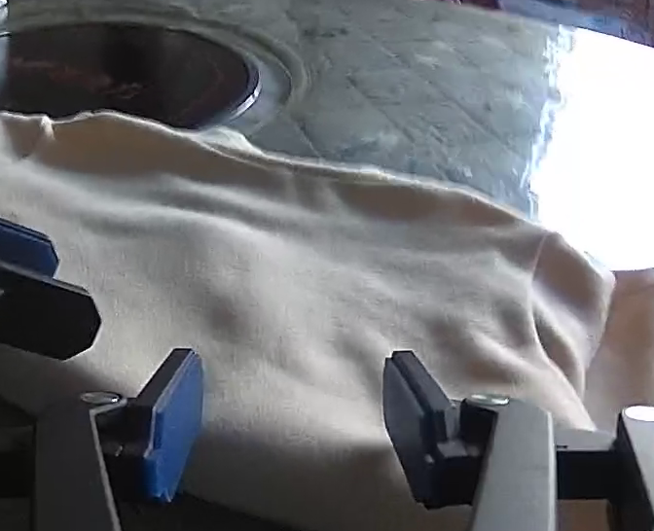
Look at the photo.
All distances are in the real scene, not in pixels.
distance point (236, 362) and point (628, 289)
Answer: It comes to 5in.
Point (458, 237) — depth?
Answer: It's roughly 10in from the lens.
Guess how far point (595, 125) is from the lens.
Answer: Estimated at 16in.
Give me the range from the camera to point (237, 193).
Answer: Point (237, 193) sits about 11in away.
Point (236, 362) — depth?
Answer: It's 8in away.
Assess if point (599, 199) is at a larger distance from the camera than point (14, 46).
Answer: no
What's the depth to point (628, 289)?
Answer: About 9in from the camera.
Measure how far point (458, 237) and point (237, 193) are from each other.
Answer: Just about 3in.
